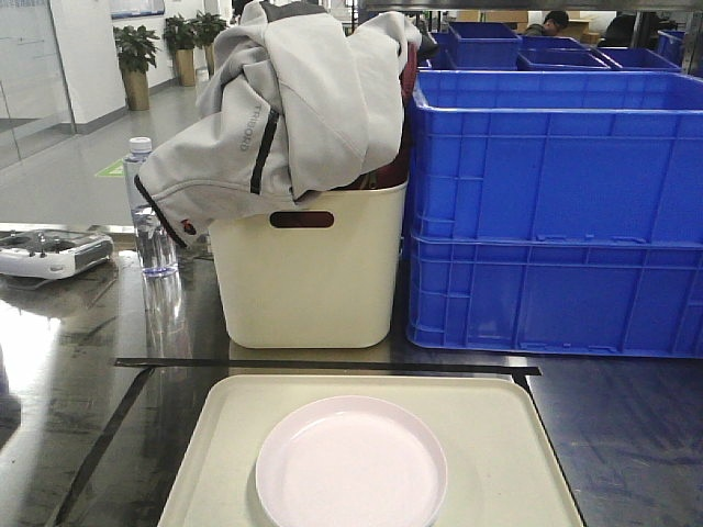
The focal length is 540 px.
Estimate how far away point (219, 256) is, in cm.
67.8
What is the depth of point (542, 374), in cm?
70.1
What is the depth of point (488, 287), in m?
0.693
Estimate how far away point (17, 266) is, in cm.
87.4
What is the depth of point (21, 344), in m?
0.750
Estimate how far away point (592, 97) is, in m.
0.872
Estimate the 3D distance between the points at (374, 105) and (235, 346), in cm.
37.5
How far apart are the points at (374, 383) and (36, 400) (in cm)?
40.8
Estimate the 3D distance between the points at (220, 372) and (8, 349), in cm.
30.5
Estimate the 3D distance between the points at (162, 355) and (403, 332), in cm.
33.7
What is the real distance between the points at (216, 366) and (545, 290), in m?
0.439
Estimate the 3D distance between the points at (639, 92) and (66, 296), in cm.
98.0
